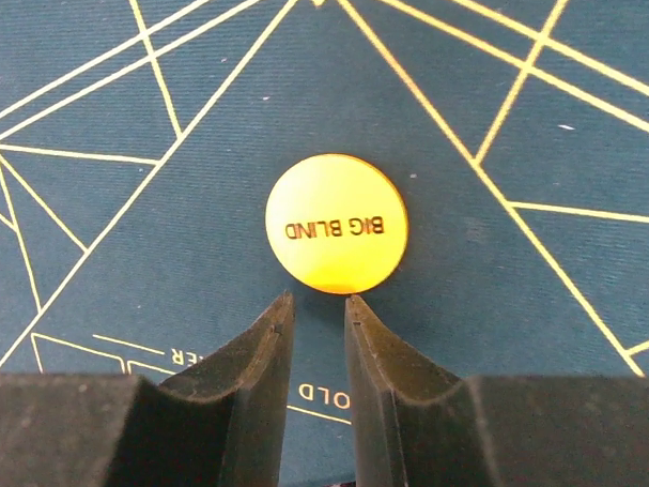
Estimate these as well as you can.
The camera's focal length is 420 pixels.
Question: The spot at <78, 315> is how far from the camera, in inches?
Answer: The depth is 7.9 inches.

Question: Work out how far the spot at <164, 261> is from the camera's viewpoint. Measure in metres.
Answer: About 0.172 metres from the camera.

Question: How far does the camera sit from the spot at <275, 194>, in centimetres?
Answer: Maybe 14.2 centimetres.

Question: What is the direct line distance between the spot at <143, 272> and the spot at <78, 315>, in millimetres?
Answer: Roughly 53 millimetres.

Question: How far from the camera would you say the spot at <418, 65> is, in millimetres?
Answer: 118 millimetres or so.

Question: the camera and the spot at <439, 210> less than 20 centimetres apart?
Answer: yes

